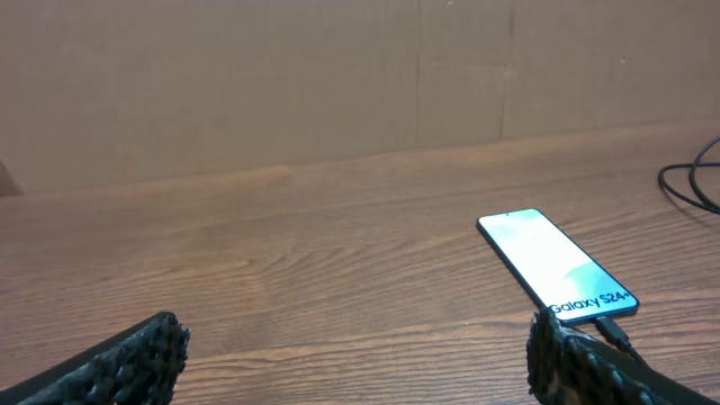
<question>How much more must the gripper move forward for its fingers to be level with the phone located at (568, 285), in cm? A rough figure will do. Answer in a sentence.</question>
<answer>The phone located at (568, 285) lies ahead of the gripper tips, along the gripper axis, by 18 centimeters.</answer>
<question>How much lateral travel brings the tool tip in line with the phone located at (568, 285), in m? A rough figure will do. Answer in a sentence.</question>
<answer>The left/right displacement of the phone located at (568, 285) relative to the tool tip is 0.18 meters to the right.</answer>
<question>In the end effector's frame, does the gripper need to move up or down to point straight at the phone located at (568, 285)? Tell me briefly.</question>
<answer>Move down.</answer>
